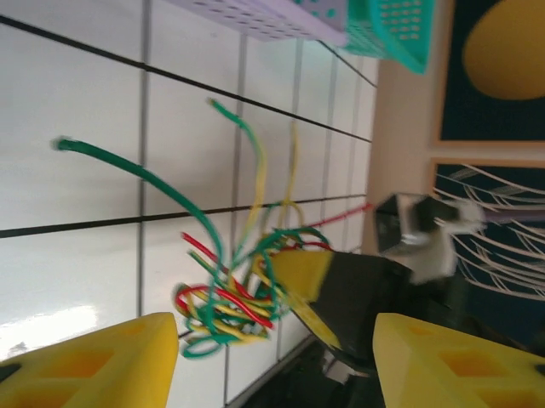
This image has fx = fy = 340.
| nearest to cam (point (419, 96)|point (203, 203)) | Point (203, 203) |
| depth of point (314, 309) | 19.3 cm |
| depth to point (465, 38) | 59.0 cm |
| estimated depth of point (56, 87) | 17.5 cm |
